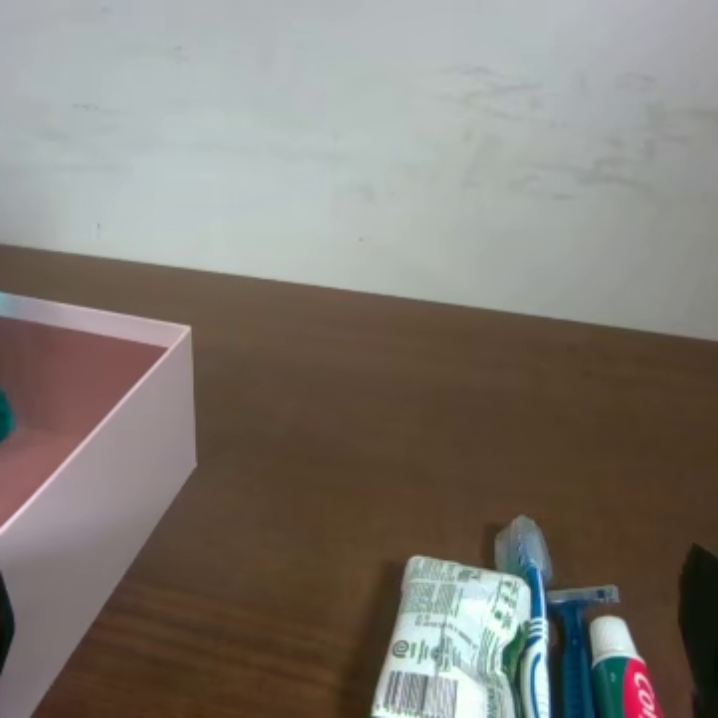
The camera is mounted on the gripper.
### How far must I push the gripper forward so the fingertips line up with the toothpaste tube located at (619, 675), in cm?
10.9 centimeters.

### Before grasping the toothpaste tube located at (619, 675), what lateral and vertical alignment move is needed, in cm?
Right by 11.8 centimeters; down by 15.0 centimeters.

